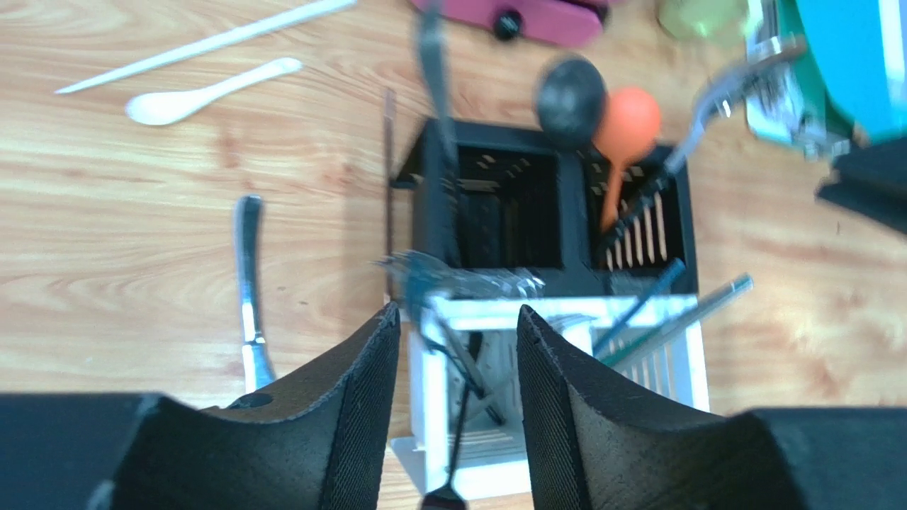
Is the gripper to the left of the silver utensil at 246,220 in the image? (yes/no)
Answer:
No
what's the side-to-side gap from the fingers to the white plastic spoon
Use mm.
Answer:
230 to the left
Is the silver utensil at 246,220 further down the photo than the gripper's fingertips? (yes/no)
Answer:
No
